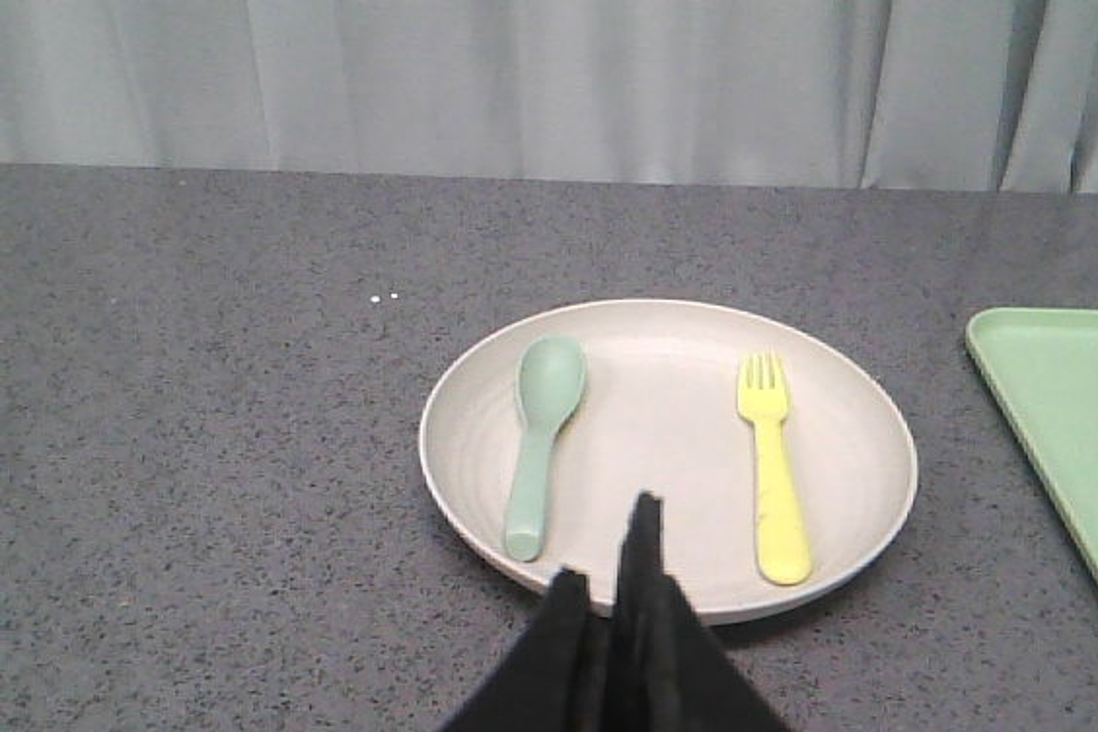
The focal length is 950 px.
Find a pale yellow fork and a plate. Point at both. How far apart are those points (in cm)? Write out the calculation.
Pale yellow fork: at (764, 403), depth ≈ 49.2 cm
Plate: at (655, 427), depth ≈ 48.7 cm
Offset across the image ≈ 5.8 cm
Depth offset = 49.2 - 48.7 = 0.5 cm
Distance = √(offset across the image² + depth offset²) = √(5.8² + 0.5²) = 5.8 cm
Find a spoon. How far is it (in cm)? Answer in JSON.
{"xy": [551, 368], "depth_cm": 49.2}
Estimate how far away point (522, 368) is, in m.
0.493
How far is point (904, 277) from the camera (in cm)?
63.6
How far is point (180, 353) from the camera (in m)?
0.528
